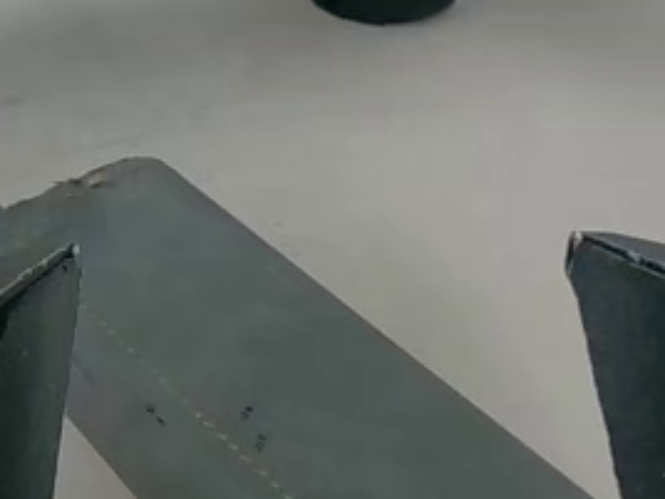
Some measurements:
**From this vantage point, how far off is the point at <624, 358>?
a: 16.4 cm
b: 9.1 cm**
b

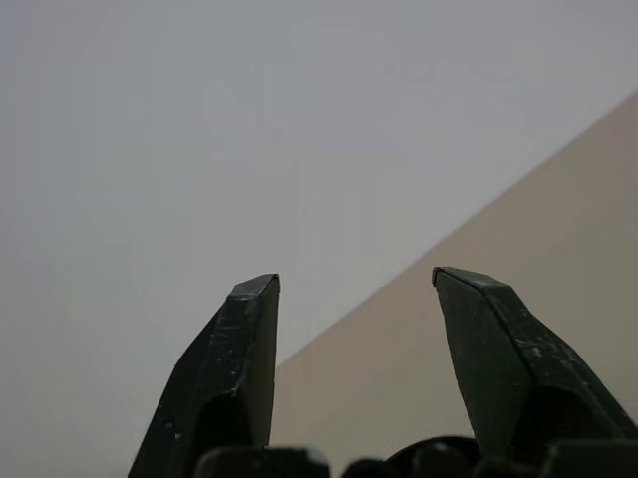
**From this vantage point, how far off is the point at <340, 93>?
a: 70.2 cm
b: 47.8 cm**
b

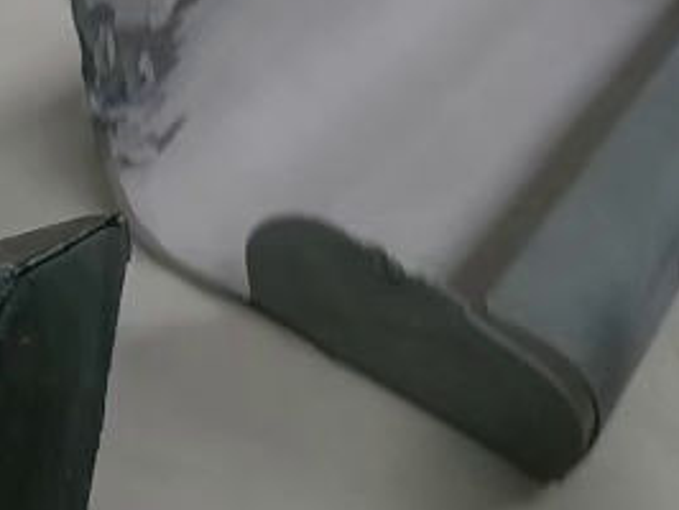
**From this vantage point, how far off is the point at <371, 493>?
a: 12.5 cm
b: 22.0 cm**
a

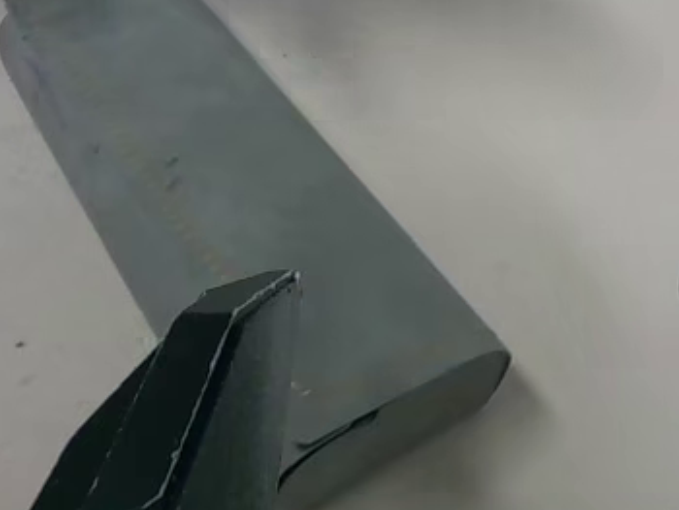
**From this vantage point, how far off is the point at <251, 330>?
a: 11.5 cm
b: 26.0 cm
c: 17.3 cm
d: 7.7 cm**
d

